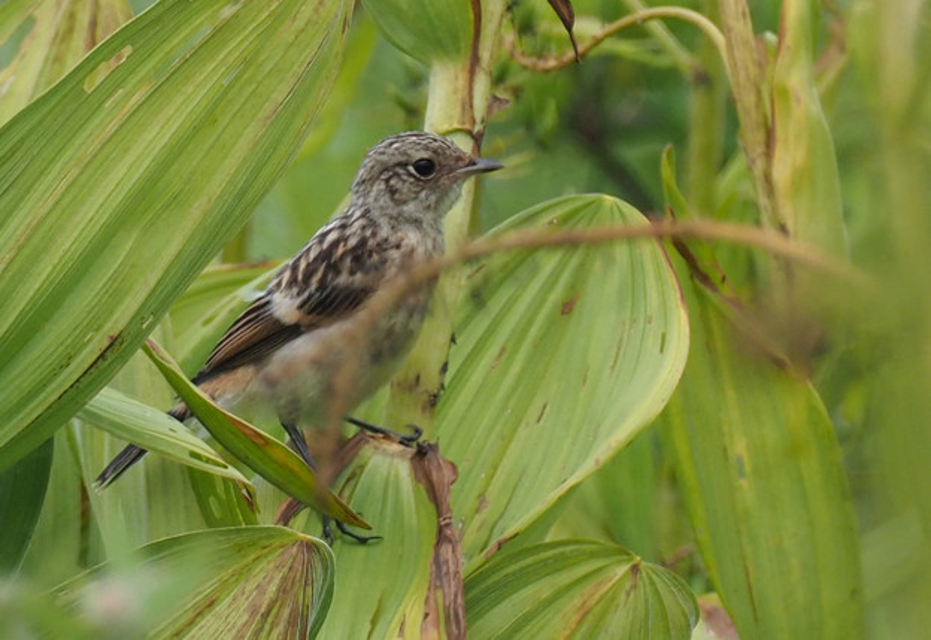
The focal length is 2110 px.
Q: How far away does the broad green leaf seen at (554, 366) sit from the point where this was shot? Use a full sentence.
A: The range from the camera to the broad green leaf seen at (554, 366) is 47.8 centimetres.
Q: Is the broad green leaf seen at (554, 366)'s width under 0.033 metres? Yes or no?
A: No.
